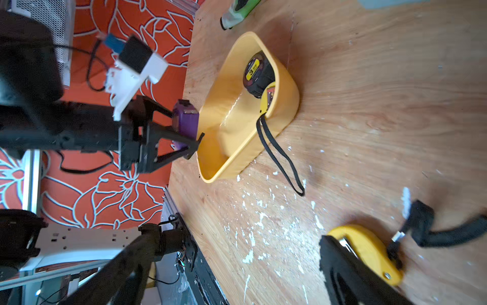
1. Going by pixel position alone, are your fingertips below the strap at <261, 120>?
yes
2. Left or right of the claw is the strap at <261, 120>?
right
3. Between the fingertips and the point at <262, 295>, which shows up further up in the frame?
the fingertips
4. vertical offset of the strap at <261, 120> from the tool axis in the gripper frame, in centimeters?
up by 2
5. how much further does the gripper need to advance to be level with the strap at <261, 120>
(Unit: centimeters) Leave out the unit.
15
